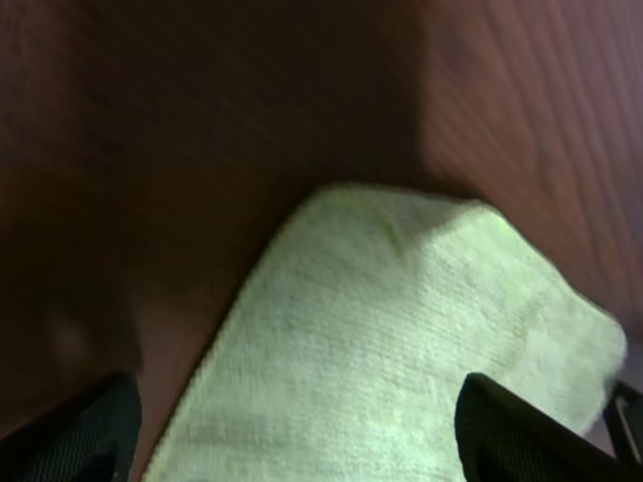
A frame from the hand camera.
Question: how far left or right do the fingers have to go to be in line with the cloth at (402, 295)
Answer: right by 3.9 cm

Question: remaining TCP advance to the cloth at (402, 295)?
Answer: 5.8 cm

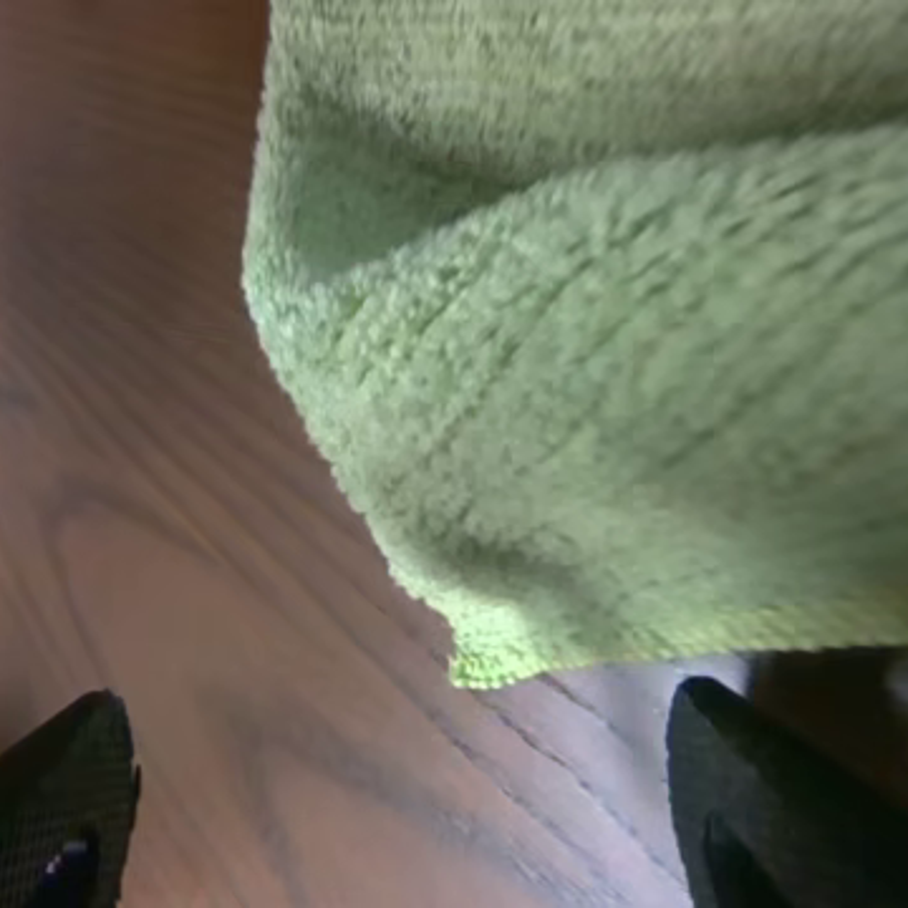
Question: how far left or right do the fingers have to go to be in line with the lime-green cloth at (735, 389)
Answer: right by 2.8 cm

